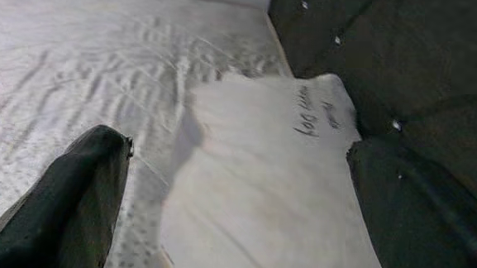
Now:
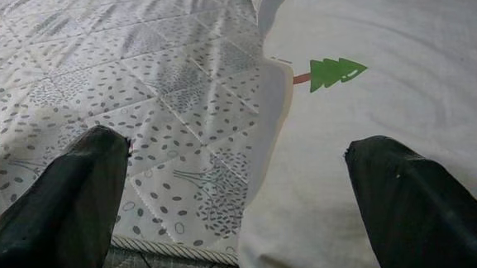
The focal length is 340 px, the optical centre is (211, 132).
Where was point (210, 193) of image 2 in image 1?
out of view
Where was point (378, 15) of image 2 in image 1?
[245, 232]
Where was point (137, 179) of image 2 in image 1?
out of view
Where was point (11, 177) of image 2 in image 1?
out of view
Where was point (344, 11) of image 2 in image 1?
[221, 216]
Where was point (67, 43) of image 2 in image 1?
out of view
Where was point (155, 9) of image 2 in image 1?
[76, 124]
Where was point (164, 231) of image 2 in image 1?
out of view
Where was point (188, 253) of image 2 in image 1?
out of view
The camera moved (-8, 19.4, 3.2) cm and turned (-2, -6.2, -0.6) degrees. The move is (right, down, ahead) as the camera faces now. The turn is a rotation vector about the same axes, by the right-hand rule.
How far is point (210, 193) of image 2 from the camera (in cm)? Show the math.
Same point in image 1: out of view, so can't triangulate
Estimated depth ≈ 33.6 cm
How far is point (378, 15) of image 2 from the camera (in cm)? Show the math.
Same point in image 1: (245, 232)
Lens distortion: small
With the camera's turn undone = (245, 232) rotated by (2, 6.2, 0.6) degrees = (281, 221)
Parallax in y = 221 - 15 = 206 px
Pixels from centre = 221 - 132 = 89 px
Depth = (focal length × move down - pixels from centre × move ahead) / parallax = (340 × 19.4 - 89 × 3.2) / 206 = (6596 - 284.8) / 206 = 6311.2 / 206 = 30.6 cm
